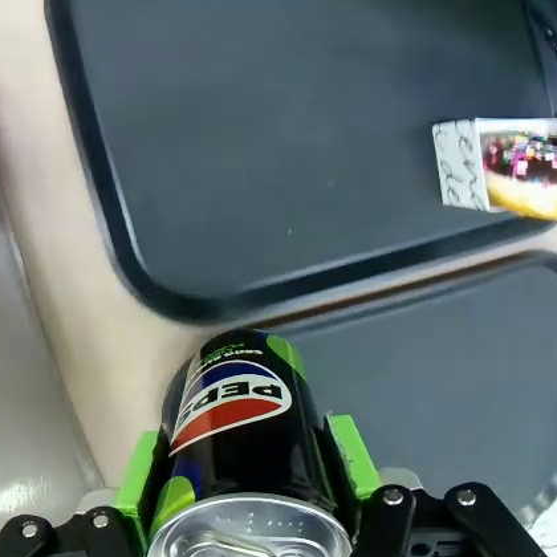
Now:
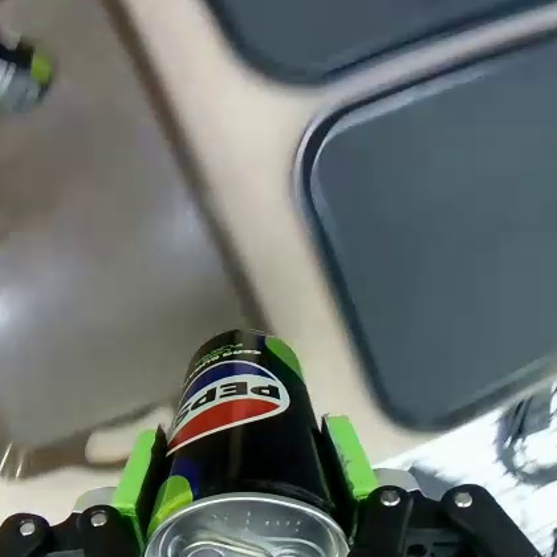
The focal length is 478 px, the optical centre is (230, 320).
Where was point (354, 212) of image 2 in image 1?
hidden
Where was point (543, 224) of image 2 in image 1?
[420, 450]
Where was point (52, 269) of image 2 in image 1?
out of view
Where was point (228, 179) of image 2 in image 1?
[99, 383]
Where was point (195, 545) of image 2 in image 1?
moved
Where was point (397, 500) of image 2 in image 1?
on the gripper
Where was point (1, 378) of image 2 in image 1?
out of view
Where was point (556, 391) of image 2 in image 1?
hidden
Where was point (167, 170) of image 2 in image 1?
[38, 364]
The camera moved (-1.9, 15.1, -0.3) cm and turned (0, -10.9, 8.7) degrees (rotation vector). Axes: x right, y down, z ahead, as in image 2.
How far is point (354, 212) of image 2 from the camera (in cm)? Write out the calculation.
Match in image 1: hidden, so can't triangulate
Depth by eye ≈ 32.7 cm
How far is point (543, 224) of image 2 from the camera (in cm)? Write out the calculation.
Match in image 1: (420, 450)
Lens distortion: too large to triangulate
Depth by eye ≈ 31.9 cm
